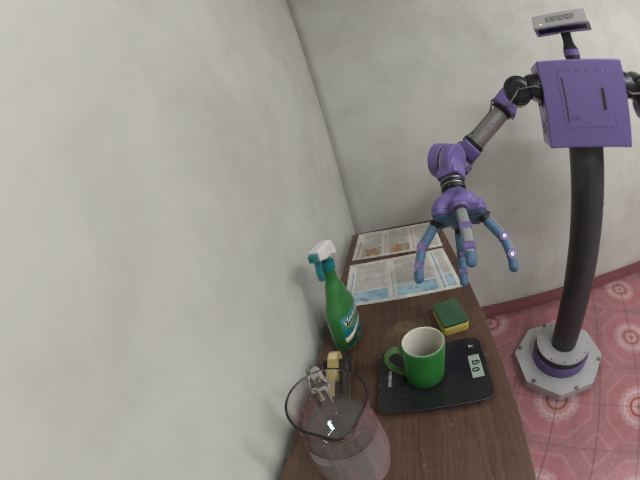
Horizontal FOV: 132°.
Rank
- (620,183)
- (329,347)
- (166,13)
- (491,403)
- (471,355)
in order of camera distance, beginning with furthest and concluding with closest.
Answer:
(620,183) → (329,347) → (471,355) → (491,403) → (166,13)

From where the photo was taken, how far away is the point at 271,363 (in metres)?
0.461

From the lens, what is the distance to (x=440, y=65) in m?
1.079

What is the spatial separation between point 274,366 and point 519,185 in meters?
1.468

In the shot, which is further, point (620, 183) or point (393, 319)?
point (620, 183)

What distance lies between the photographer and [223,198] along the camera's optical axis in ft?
1.385

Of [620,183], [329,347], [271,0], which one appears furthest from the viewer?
[620,183]

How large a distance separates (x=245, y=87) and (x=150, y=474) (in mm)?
691

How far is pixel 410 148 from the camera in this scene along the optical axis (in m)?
1.281

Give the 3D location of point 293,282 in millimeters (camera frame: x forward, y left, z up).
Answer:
(624, 60, -96)

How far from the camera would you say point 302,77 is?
1.064 meters

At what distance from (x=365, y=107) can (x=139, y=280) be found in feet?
4.212

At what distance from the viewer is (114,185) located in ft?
0.751

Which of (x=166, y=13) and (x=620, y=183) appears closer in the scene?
(x=166, y=13)

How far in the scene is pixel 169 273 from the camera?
29.0 centimetres

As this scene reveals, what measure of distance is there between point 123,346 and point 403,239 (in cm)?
108.3

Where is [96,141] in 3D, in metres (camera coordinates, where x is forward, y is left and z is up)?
(0.206, 0.227, 0.100)

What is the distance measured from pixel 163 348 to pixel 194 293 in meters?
0.086

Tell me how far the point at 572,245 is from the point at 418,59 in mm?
1086

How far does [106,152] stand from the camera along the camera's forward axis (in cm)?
21.9

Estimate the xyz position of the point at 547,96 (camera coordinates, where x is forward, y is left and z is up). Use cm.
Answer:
(61.1, -74.7, 47.1)

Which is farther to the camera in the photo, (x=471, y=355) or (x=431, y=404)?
(x=471, y=355)

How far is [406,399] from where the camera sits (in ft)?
1.443
